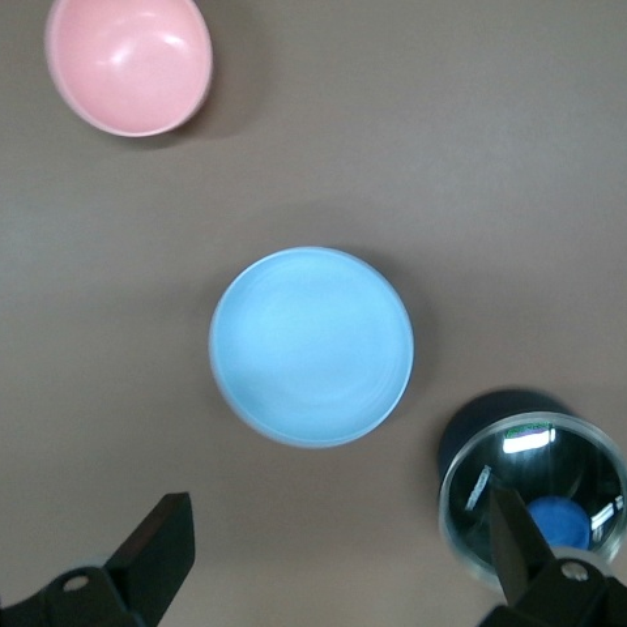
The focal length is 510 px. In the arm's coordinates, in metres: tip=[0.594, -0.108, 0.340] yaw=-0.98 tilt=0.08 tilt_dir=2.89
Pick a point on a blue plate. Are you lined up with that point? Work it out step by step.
Blue plate: pixel (312, 333)
Going straight down, the gripper lands at: (382, 316)
Offset right in the picture ≈ -0.071 m
Offset up in the picture ≈ -0.018 m
Picture right, in the arm's axes = (cos(yaw), sin(yaw)) = (cos(-0.98), sin(-0.98)) = (0.557, -0.830)
Picture up, in the arm's axes = (-sin(yaw), cos(yaw)) = (0.830, 0.557)
Move = offset right × picture right + offset up × picture up = -0.071 × (0.557, -0.830) + (-0.018) × (0.830, 0.557) = (-0.054, 0.049) m
Goal = tip + move = (0.594, -0.108) + (-0.054, 0.049) = (0.540, -0.059) m
Length of the move = √((-0.054)² + 0.049²) = 0.073 m
Lined up (within 0.02 m)? 0.073 ≥ 0.02, so no
